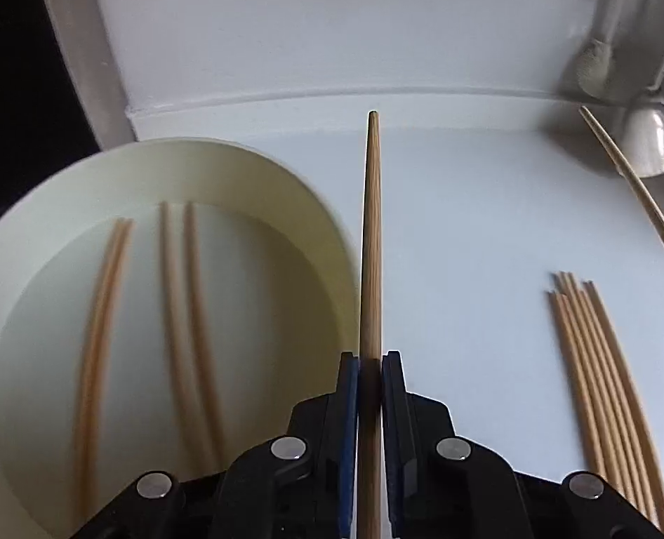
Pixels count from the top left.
1. From the camera, how far is point (500, 365) (cm)? Reply in plain English.
About 26.6 cm from the camera.
2. What's the distance from my viewpoint to point (71, 290) (cm)? Reply in plain English.
Around 28.1 cm.
3. Quick one: depth of the white counter at (475, 223) (cm)? Reply in plain English.
The camera is 34.0 cm from the white counter at (475, 223).
4. What distance separates point (363, 147) from the camera (cm)? Reply in plain English.
Depth: 40.0 cm.
5. Estimate the camera's range to the white bowl at (17, 278). Give it in cm. Reply in plain English.
Depth: 27.6 cm.
6. Based on this photo, what's the distance between the white counter at (475, 223) and point (500, 365) (cm)? Reply in plain English.
Roughly 12.6 cm in a straight line.
